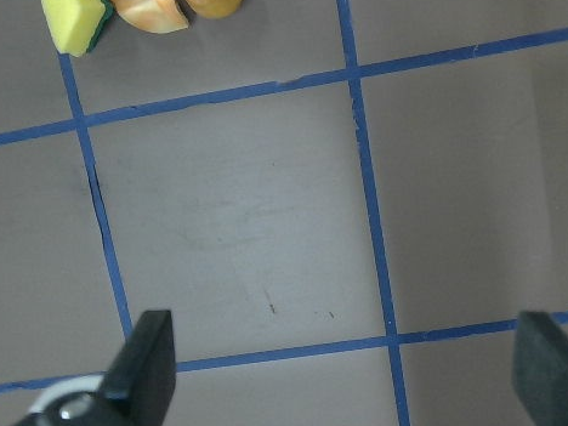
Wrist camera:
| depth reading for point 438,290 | 47.7 centimeters |
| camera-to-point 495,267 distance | 46.9 centimeters |
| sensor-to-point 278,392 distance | 50.4 centimeters |
